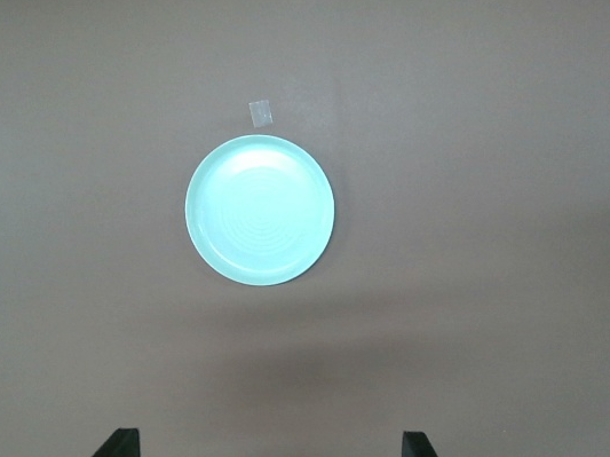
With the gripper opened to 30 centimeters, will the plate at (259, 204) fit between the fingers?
yes

